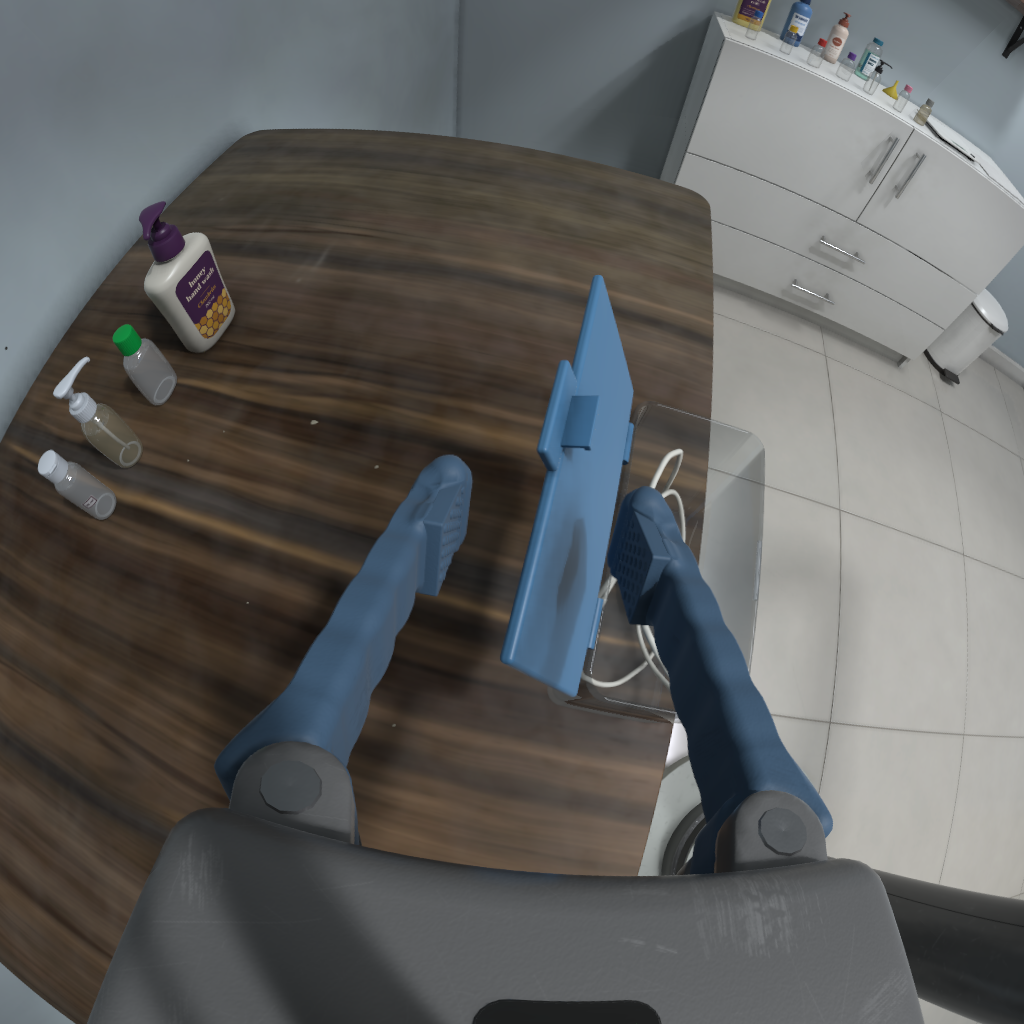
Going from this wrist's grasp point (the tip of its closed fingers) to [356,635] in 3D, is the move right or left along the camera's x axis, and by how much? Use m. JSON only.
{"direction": "left", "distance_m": 0.042}

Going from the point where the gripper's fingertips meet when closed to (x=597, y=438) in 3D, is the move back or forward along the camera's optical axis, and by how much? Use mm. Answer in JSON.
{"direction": "forward", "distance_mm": 41}

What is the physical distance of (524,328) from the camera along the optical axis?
0.466 m

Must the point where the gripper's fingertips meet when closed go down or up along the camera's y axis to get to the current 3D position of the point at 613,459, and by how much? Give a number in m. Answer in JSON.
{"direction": "up", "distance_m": 0.027}

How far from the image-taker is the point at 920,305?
125.7 centimetres

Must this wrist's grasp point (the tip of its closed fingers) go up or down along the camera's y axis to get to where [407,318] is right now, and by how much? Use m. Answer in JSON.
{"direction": "up", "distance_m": 0.185}

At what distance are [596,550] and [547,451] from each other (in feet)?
0.256

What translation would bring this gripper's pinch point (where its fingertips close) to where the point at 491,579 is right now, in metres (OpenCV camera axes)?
(-0.025, 0.048, 0.198)

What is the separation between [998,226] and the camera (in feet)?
2.839

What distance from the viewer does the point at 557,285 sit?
49.2cm

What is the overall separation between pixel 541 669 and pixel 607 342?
0.146 metres

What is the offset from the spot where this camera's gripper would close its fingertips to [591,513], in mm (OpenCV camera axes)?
(23, -1, 40)

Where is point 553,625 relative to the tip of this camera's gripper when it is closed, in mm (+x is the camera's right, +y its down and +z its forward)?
(4, 39, 5)

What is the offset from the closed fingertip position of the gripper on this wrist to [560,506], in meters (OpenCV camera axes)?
(0.006, -0.003, 0.002)

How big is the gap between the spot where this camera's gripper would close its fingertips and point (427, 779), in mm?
239

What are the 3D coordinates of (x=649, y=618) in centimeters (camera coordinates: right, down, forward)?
(4.1, 3.1, 14.7)

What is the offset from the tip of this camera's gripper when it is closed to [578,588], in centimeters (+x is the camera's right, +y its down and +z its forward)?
(1.7, 3.0, 3.1)

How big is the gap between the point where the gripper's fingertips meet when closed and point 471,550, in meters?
0.211

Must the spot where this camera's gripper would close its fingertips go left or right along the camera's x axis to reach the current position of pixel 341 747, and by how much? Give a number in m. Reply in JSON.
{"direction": "left", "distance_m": 0.042}

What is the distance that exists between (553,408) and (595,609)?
0.349 ft
